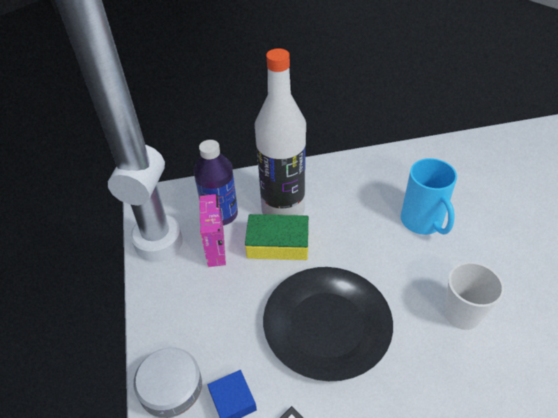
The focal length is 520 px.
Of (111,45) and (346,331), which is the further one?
(346,331)

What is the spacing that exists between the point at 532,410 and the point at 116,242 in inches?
58.65

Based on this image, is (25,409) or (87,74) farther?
(25,409)

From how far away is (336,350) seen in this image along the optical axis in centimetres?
72.0

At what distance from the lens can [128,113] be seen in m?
0.653

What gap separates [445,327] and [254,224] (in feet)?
1.067

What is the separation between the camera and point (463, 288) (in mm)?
752

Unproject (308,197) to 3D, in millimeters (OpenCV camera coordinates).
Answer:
(53, -21, 925)

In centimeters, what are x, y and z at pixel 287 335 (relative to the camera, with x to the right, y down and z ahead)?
(1.1, 17.9, 73.3)

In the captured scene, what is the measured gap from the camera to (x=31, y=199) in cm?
199.6

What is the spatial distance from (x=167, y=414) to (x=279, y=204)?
35.8 cm

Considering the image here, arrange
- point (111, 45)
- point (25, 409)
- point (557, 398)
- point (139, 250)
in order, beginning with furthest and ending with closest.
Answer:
point (25, 409) → point (139, 250) → point (557, 398) → point (111, 45)

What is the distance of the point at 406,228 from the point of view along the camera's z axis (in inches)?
34.23

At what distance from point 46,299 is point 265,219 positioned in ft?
3.779

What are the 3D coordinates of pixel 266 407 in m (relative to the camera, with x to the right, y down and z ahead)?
(-0.016, 0.257, 0.673)

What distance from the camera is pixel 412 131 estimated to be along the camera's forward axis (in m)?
2.206

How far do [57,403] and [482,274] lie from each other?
1.245m

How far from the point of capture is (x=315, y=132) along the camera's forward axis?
2.219 m

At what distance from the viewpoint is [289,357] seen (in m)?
0.705

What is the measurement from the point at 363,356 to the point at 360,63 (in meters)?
2.102

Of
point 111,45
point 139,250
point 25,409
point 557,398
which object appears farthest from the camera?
point 25,409

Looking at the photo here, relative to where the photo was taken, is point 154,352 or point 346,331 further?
point 346,331

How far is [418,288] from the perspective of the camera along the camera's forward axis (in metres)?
0.788
